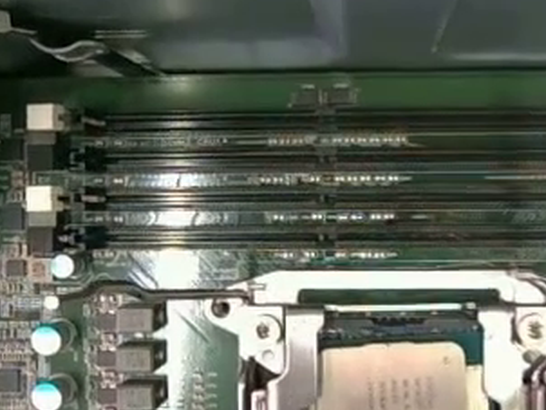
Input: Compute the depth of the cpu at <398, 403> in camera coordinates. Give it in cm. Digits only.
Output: 18.2
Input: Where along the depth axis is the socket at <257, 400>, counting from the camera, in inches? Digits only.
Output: 7.5
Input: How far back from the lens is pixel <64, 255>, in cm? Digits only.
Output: 19.4
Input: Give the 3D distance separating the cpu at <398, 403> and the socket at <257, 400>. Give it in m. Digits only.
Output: 0.037
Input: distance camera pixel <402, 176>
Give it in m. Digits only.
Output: 0.189
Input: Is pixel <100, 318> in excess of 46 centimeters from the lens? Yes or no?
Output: No
